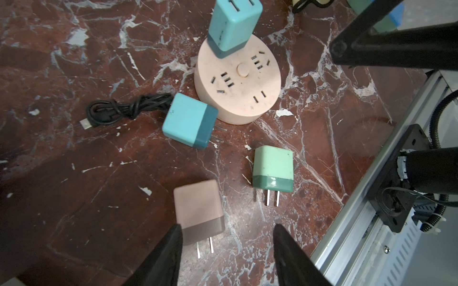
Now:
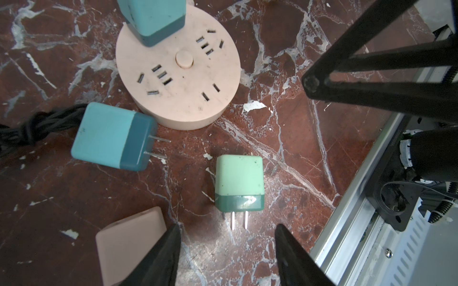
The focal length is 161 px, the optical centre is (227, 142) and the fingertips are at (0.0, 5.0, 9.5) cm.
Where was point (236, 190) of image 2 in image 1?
[273, 173]
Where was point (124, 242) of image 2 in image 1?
[194, 198]
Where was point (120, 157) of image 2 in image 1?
[196, 135]
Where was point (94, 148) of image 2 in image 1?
[178, 126]
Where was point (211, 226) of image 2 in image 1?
[247, 203]
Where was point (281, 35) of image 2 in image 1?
[306, 60]
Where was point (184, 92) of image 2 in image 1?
[241, 94]
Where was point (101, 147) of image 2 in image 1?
[183, 125]
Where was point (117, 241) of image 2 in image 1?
[189, 197]
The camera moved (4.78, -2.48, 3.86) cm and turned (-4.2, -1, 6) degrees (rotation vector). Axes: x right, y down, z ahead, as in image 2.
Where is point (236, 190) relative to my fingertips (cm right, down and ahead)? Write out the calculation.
Match in image 1: (273, 173)
Lens distortion: small
With the camera's turn undone = (273, 173) rotated by (4.2, 1, -6) degrees = (278, 156)
Shift in x = 278 − 236 = 42 px
Pixels from centre = 278 − 227 = 51 px
Depth = (focal length × move right − pixels from centre × move ahead) ÷ shift = (161 × 4.78 − 51 × 3.86) ÷ 42 = (769.58 − 196.86) ÷ 42 = 572.72 ÷ 42 = 13.6 cm
Right of the camera ≈ 0.7 cm
Down from the camera ≈ 3.8 cm
Offset = (right, down, depth) − fingertips = (0.7, 3.8, 13.6) − (0.0, 5.0, 9.5) = (0.7, -1.2, 4.1) cm
Is that point where the fingertips would close? no
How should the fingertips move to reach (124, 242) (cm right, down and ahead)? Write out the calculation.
Match in image 1: (194, 198)
Lens distortion: small
With the camera's turn undone = (194, 198) rotated by (4.2, 1, -6) degrees = (203, 188)
Shift in x = 203 − 124 = 79 px
Pixels from centre = 203 − 227 = -24 px
Depth = (focal length × move right − pixels from centre × move ahead) ÷ shift = (161 × 4.78 − (-24) × 3.86) ÷ 79 = (769.58 − (-92.64)) ÷ 79 = 862.22 ÷ 79 = 10.9 cm
Right of the camera ≈ -7.0 cm
Down from the camera ≈ 6.4 cm
Offset = (right, down, depth) − fingertips = (-7.0, 6.4, 10.9) − (0.0, 5.0, 9.5) = (-7.0, 1.4, 1.4) cm
Is that point where the fingertips would close? no
